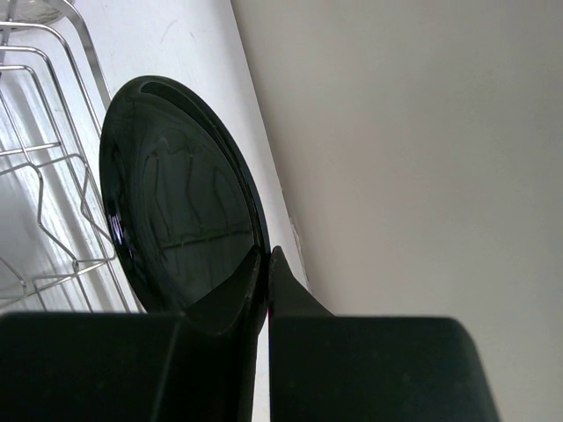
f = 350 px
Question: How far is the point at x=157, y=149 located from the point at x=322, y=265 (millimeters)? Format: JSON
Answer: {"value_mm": 404}

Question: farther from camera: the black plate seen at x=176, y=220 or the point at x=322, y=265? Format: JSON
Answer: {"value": "point at x=322, y=265"}

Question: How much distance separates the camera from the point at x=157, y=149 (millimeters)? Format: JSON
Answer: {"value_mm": 176}

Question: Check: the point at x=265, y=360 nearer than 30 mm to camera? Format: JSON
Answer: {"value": false}

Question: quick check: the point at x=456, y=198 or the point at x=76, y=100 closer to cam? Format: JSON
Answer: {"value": "point at x=76, y=100"}

